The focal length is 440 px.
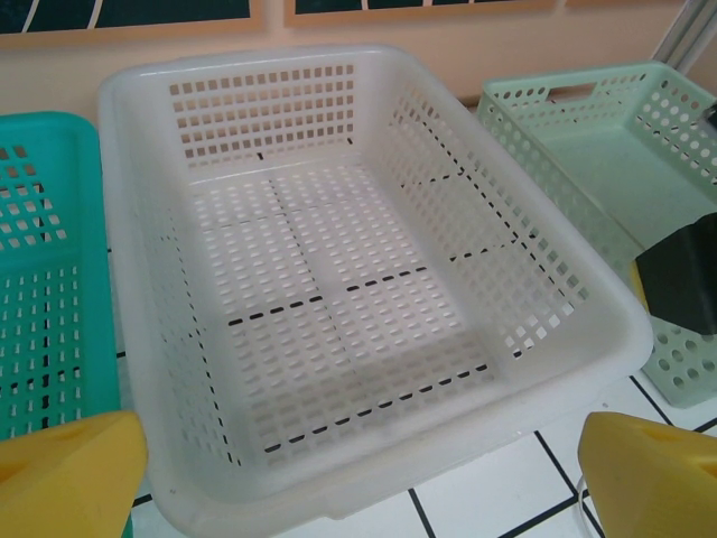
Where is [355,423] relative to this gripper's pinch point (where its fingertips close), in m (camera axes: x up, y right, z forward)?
(-0.066, -0.002, 0.200)

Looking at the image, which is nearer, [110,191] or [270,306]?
[110,191]

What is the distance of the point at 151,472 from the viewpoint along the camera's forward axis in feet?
0.56

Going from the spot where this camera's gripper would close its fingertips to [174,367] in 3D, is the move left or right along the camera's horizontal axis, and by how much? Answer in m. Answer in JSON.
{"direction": "left", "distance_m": 0.093}

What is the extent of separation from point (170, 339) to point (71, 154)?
0.17 meters

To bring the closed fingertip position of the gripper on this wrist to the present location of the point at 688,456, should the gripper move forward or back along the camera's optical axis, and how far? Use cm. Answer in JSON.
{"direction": "back", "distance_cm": 2.3}

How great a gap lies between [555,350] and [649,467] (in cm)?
22.7

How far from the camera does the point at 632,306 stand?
247 millimetres

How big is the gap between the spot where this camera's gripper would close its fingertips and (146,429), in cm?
12.7

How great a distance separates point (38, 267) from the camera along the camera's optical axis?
0.34 metres

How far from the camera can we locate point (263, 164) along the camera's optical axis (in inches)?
17.11

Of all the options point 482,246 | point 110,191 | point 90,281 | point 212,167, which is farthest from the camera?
point 212,167

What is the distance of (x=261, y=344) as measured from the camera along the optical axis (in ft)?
1.05

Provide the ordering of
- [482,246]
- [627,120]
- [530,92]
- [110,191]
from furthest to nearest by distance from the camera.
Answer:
[627,120] > [530,92] > [482,246] > [110,191]

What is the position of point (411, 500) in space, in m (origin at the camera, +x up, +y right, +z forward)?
(-0.141, 0.034, 0.272)

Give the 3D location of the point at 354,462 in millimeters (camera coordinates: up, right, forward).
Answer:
(-80, -1, 185)

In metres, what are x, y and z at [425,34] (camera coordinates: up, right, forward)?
(0.261, 0.076, 0.484)

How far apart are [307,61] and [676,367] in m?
0.38

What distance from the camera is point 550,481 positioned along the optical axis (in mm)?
287

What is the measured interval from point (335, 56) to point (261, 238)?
6.95 inches

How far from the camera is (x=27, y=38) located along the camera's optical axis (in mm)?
349

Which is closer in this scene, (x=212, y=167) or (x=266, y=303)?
(x=266, y=303)

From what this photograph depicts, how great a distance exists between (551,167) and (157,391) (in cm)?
33.8

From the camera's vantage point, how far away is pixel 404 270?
37.7 cm

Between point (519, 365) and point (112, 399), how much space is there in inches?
10.08

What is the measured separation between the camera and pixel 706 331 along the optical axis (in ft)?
0.75

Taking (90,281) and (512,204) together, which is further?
(512,204)
